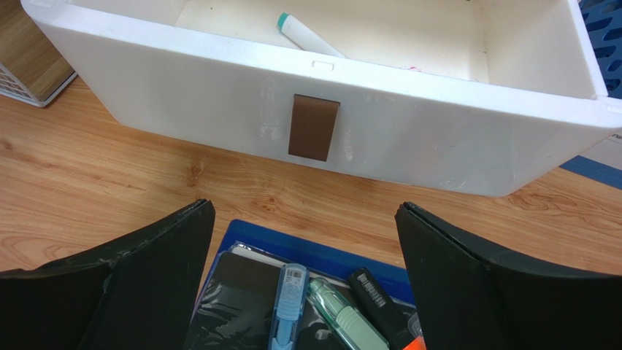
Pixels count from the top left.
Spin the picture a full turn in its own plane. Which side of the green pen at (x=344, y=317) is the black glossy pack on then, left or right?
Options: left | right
left
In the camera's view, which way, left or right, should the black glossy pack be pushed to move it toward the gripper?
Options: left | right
right
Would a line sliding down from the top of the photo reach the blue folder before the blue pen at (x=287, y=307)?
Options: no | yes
yes
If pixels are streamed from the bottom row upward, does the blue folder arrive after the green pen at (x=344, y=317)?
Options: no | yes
yes
